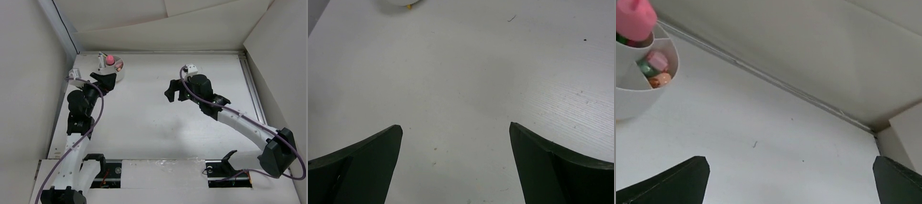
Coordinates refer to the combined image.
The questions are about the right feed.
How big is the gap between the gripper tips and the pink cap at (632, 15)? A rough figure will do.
28cm
